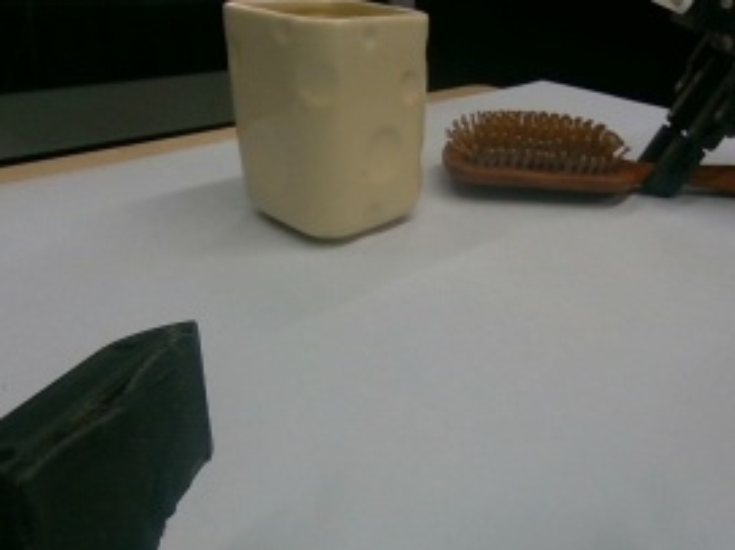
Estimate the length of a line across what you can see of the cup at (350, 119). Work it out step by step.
Actual span ~ 9.9 cm
Opposite edges: (237, 119), (424, 119)
Span in pixels = 424 - 237 = 187 px
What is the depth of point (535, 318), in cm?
27.4
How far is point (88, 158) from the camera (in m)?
0.468
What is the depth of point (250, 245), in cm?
31.9
